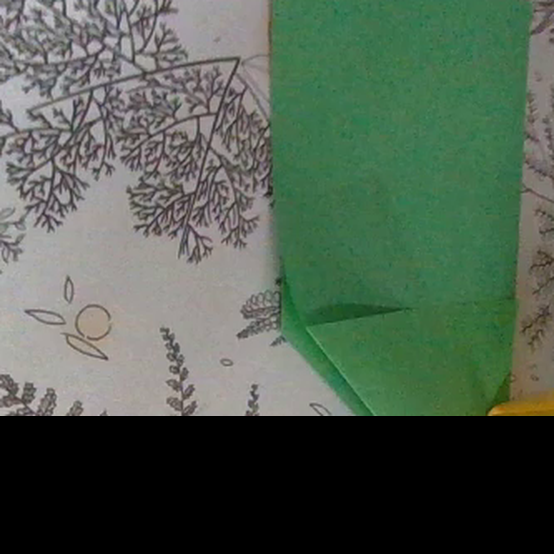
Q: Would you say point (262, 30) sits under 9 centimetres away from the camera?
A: No.
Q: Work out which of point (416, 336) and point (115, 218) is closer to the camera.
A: Point (115, 218).
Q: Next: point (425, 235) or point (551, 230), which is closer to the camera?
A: Point (425, 235).
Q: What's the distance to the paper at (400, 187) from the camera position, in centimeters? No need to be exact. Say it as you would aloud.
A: Eighteen centimetres.
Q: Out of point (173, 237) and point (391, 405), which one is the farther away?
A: Point (391, 405).
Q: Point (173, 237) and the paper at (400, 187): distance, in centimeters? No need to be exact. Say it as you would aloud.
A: Seven centimetres.
